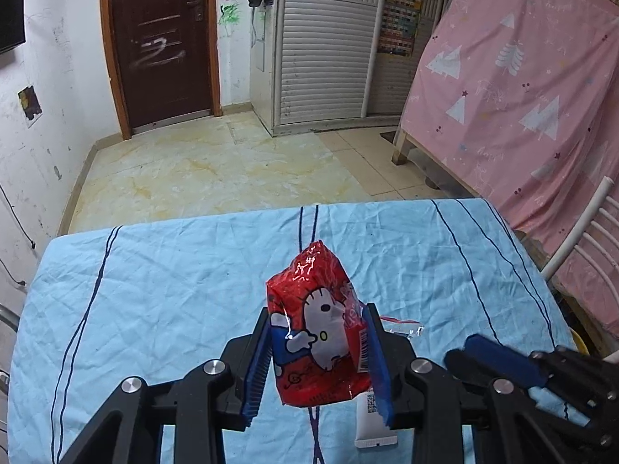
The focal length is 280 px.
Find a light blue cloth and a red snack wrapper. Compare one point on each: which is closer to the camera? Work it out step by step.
Light blue cloth: at (157, 300), depth: about 20.5 cm
Red snack wrapper: at (317, 336), depth: about 10.1 cm
Comparison: 10.1 < 20.5
Closer to the camera: red snack wrapper
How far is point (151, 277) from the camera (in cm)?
21.7
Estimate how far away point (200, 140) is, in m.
1.824
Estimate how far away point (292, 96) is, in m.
1.722
